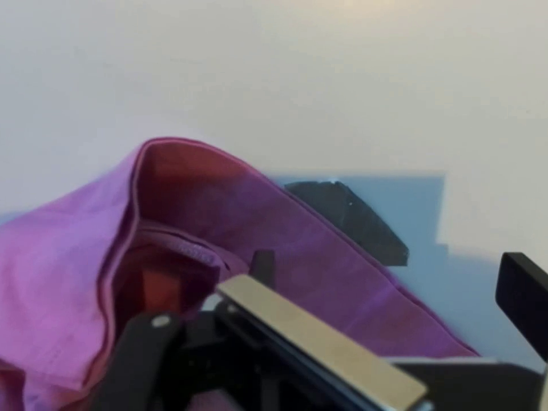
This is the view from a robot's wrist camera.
the depth at pixel (516, 19)?
=> About 17.2 cm
What is the distance between the camera and pixel (192, 263)?
=> About 20.6 cm
Does the gap between the lens and pixel (491, 260) exceed 30 cm? Write 1 for yes and 0 for no.
=> 0
Is pixel (260, 224) at less than 11 cm from the camera? Write 1 for yes and 0 for no.
=> 0
Depth estimate for pixel (274, 47), please.
=> About 18.5 cm
